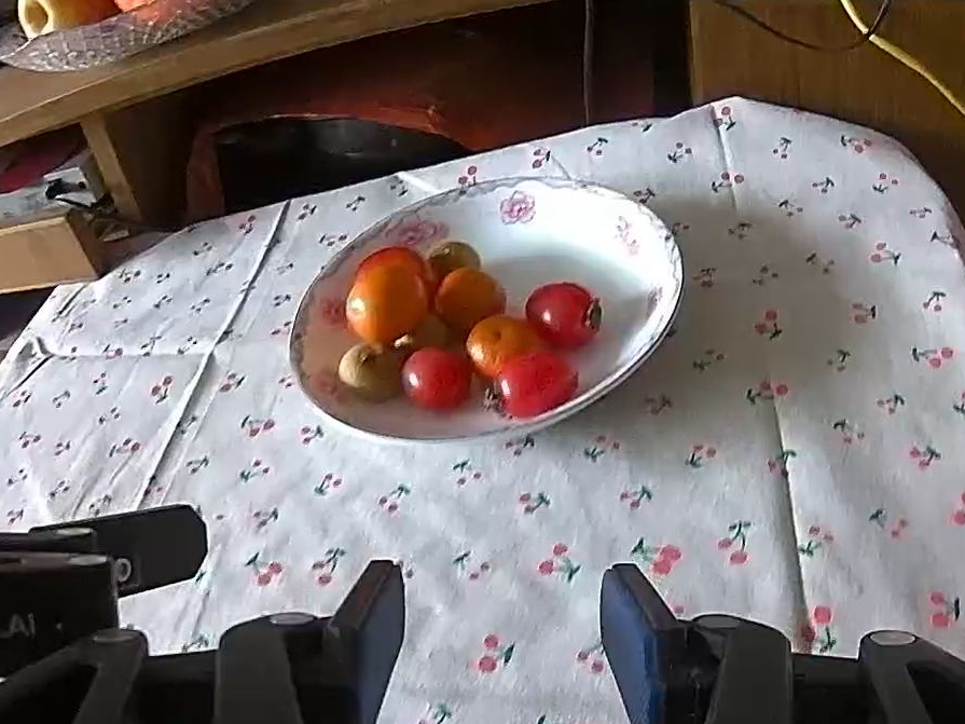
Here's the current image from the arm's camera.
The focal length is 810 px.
Prompt: If I'm looking through this camera, how far away is the plate seen at (533,232)? Roughly is fine. Tell me briefly.
Response: Relative to the camera, the plate seen at (533,232) sits at a depth of 42 cm.

Prompt: Let me know whether the red tomato seen at (562,311) exceeds 1.9 cm in width. True or false?
Response: true

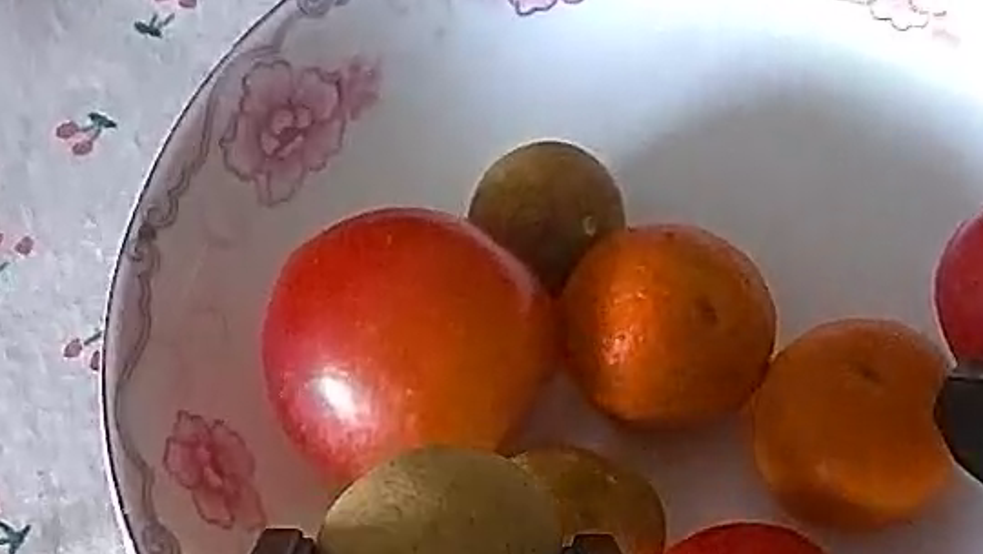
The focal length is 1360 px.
Prompt: If I'm looking through this camera, how far away is the white plate? Roughly is fine. Tell me briefly.
Response: Relative to the camera, the white plate sits at a depth of 24 cm.

Prompt: Let me know whether the orange fruit seen at (661,318) exceeds 1 cm in width. True or false?
Response: true

